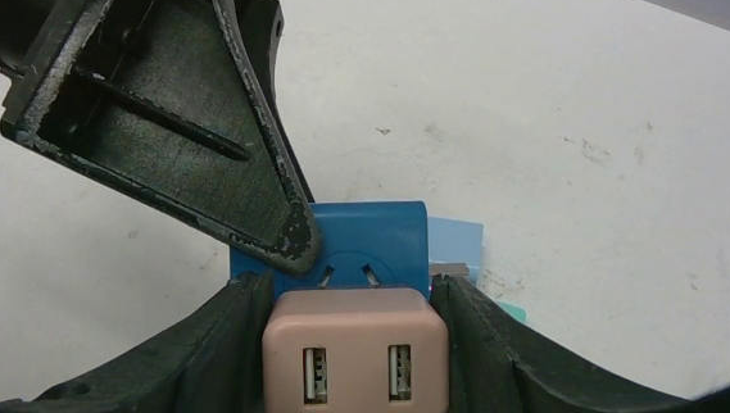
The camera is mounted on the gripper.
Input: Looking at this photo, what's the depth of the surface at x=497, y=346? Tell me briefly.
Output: 9.2 centimetres, roughly.
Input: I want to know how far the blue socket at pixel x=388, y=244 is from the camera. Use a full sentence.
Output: The camera is 16.2 centimetres from the blue socket at pixel x=388, y=244.
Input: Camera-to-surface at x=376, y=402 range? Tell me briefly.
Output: It's roughly 11.3 centimetres from the lens.
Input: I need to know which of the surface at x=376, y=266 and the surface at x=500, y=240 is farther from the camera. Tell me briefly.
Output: The surface at x=500, y=240 is the farther one.
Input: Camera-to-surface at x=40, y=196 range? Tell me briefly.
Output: Looks like 40.6 centimetres.
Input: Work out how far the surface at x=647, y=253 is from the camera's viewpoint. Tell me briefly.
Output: It's 36.6 centimetres away.
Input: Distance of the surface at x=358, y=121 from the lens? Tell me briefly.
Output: Roughly 44.3 centimetres.
